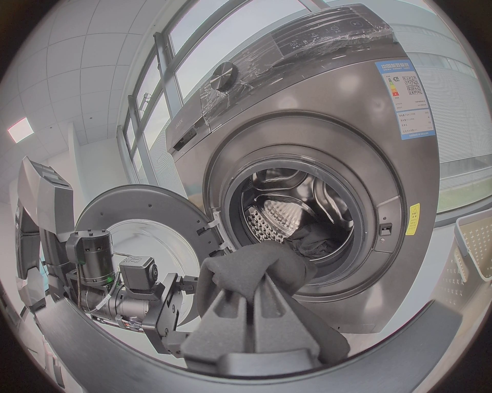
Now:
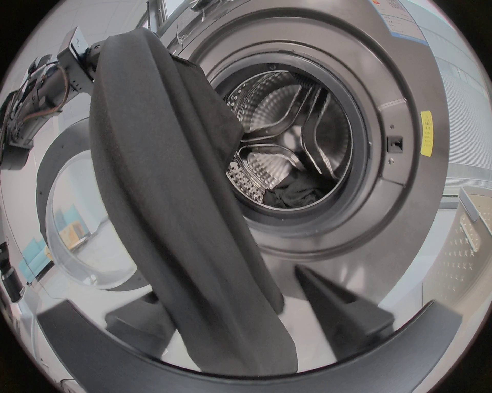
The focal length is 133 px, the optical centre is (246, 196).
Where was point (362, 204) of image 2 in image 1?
[359, 266]
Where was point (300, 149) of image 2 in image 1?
[312, 197]
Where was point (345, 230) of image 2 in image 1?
[347, 282]
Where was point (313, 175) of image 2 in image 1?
[324, 228]
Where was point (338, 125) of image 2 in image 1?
hidden
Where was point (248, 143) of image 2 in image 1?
[264, 192]
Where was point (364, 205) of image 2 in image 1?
[361, 266]
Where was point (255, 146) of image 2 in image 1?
[271, 195]
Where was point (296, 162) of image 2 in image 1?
[308, 208]
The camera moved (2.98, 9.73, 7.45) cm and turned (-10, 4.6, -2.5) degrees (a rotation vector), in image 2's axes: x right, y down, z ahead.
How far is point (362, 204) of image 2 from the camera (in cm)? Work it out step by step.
Same point in image 1: (359, 266)
Lens distortion: too large to triangulate
Depth by eye ≈ 15.3 cm
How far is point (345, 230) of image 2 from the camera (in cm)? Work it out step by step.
Same point in image 1: (347, 282)
Lens distortion: too large to triangulate
Depth by eye ≈ 18.6 cm
